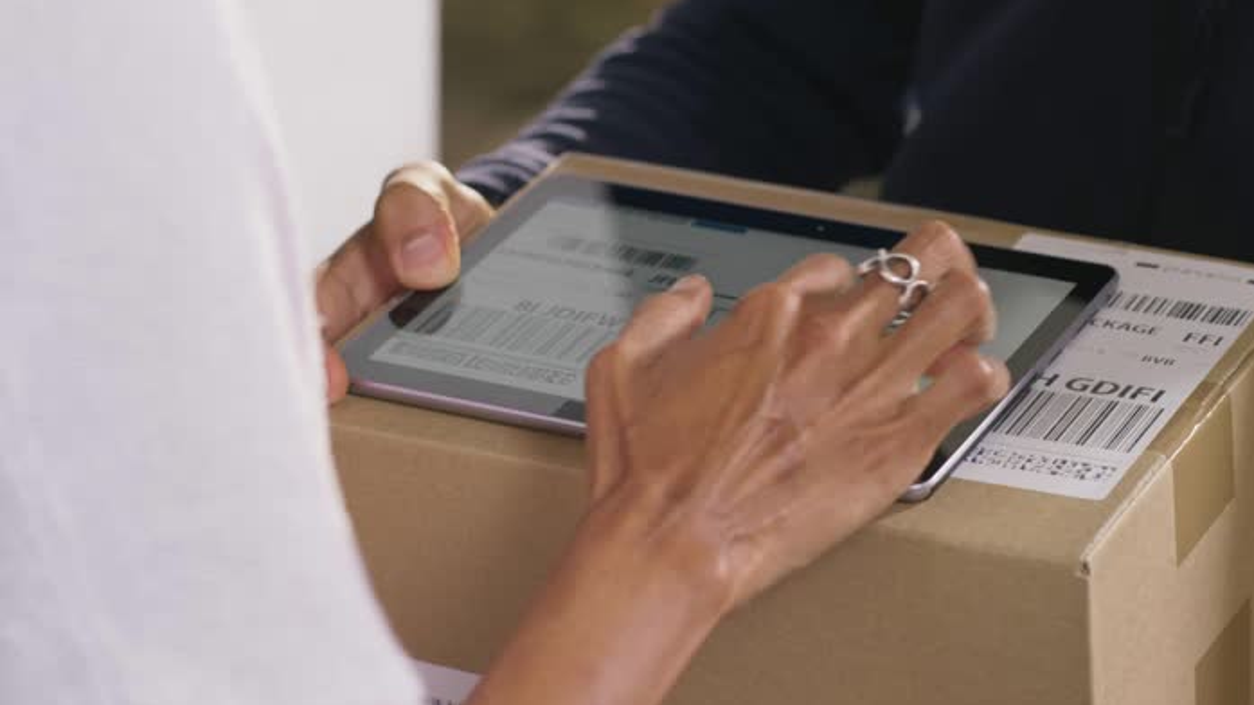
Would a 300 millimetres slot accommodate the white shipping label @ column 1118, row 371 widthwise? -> Yep
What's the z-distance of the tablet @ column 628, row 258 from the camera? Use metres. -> 1.132 metres
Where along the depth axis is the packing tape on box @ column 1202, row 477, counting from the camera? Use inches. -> 39.9 inches
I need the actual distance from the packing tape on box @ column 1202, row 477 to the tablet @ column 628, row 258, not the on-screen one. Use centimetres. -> 25.0 centimetres
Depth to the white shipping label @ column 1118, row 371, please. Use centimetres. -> 105.0 centimetres
